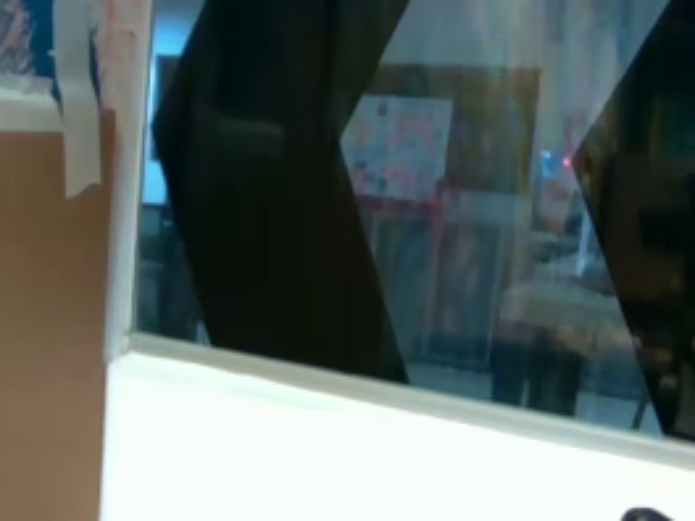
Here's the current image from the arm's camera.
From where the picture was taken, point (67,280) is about 76.9 cm away.
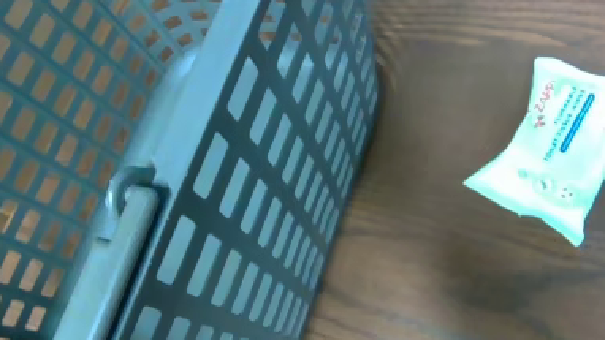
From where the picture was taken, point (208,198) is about 18.8 cm away.
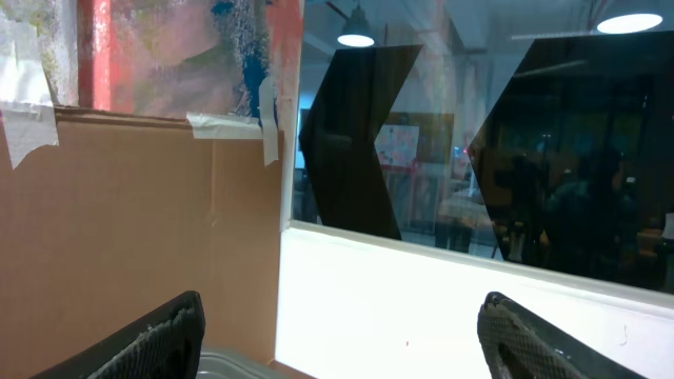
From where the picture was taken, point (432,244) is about 73.4 cm away.
